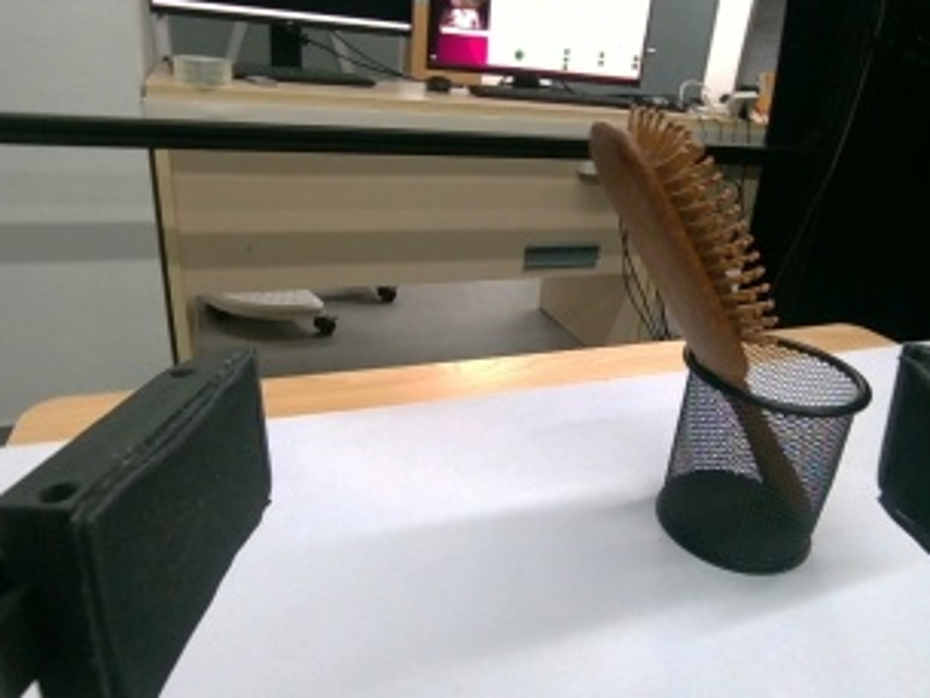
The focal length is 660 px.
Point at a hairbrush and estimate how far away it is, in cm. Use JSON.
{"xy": [660, 172], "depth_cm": 25.8}
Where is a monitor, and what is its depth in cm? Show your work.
Position in the image: (529, 22)
Opposite edges: (428, 25), (647, 25)
Apparent span = 647 − 428 = 219 px
Physical span ≈ 60.3 cm
Distance = focal length × physical span / apparent span = 660 × 60.3 / 219 = 181.7 cm
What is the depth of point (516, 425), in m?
0.45
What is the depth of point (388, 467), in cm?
39.1
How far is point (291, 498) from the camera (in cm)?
35.8
